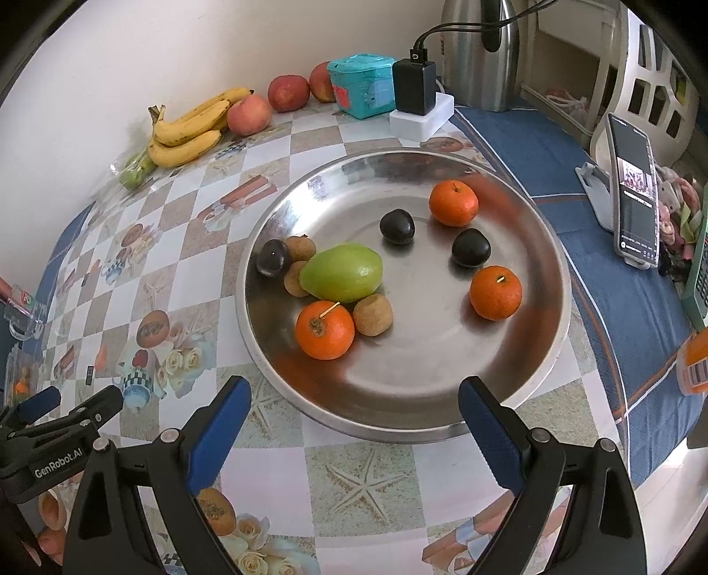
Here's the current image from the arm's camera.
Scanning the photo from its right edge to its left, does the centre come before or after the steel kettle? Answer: after
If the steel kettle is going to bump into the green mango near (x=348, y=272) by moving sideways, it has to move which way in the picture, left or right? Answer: left
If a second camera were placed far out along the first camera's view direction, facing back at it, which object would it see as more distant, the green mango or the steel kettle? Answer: the green mango
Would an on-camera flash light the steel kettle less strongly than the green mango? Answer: yes
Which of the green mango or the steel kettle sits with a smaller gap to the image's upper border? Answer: the steel kettle
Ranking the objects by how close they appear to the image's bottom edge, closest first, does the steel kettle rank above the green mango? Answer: no
